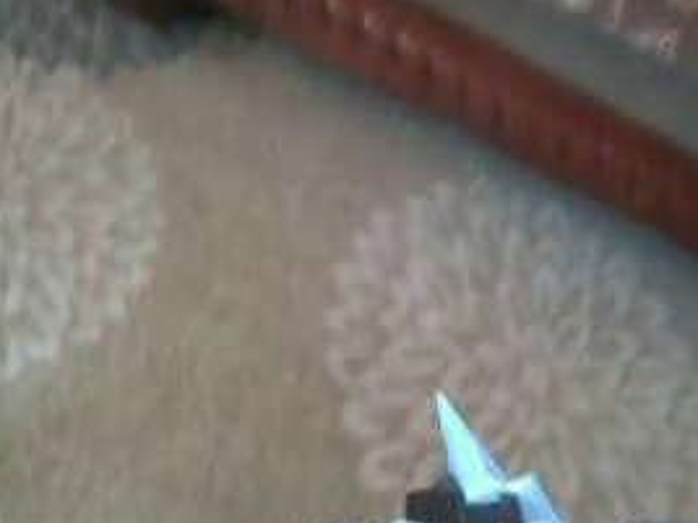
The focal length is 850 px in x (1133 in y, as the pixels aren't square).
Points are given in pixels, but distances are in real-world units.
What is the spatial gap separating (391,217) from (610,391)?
0.911ft

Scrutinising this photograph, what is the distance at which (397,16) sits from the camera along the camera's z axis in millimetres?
889

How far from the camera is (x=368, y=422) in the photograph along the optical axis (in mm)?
787

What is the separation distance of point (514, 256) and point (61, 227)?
19.11 inches

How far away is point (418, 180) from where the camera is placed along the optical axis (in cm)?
99.4

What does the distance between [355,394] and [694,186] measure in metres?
0.41

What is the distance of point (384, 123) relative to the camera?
3.397 ft

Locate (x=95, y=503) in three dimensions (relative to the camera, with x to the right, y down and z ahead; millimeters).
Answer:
(-193, 139, 674)

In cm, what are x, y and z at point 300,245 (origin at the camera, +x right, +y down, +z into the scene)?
(-4.6, -1.3, 88.5)

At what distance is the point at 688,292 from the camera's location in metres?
1.02

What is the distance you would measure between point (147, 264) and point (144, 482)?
0.594ft

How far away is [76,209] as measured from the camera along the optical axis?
827 mm

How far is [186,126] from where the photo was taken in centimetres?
93.5

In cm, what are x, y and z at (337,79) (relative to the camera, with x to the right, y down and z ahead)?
(-1.1, -17.1, 105.6)

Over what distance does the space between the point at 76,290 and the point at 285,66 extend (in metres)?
0.37

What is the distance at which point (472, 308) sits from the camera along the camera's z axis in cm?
90.7

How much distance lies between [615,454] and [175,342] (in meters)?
0.44

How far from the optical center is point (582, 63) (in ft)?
2.83

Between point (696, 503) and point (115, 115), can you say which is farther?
point (115, 115)
